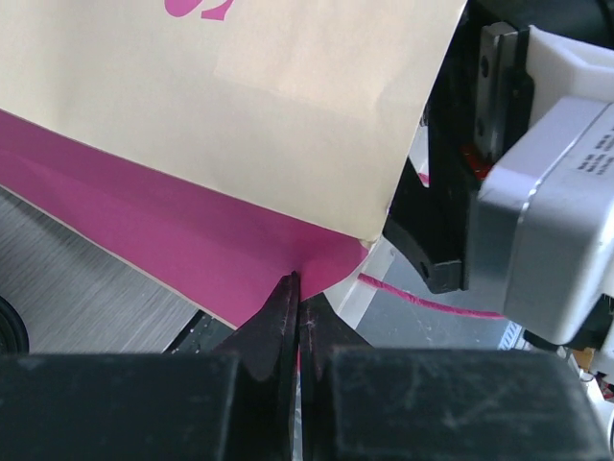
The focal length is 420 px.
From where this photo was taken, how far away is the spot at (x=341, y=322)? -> Approximately 98 mm.
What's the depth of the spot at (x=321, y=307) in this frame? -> Approximately 109 mm.
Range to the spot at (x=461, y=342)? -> Approximately 626 mm.
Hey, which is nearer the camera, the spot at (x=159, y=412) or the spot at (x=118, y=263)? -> The spot at (x=159, y=412).
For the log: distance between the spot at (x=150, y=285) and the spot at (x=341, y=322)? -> Approximately 277 mm.
